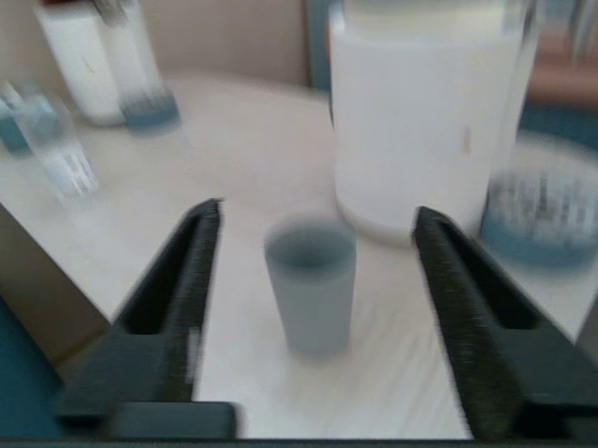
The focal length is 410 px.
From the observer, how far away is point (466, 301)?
0.318 ft

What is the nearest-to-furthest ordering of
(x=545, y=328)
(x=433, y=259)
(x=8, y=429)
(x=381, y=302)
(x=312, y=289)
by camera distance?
1. (x=545, y=328)
2. (x=433, y=259)
3. (x=312, y=289)
4. (x=381, y=302)
5. (x=8, y=429)

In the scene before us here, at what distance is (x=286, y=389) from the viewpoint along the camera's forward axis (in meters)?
0.339

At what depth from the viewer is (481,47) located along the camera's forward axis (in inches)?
13.86

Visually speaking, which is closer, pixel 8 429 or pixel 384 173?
pixel 384 173

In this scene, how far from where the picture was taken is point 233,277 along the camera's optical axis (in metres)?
0.474

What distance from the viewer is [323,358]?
0.365m

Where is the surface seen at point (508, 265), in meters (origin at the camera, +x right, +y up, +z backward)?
(0.228, -0.045, -0.451)

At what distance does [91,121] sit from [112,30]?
239 millimetres

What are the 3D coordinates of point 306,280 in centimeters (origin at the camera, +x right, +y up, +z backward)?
(0.5, -4.1, -29.6)

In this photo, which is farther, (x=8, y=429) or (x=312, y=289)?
(x=8, y=429)

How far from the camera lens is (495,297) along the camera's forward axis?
100mm

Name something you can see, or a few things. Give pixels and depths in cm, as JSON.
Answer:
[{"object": "cup", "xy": [311, 286], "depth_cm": 29.8}]

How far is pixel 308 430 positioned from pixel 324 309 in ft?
0.305

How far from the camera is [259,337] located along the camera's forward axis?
1.281 feet

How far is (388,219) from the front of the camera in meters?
0.478

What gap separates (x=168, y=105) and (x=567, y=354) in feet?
3.148

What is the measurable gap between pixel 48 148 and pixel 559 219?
28.46 inches
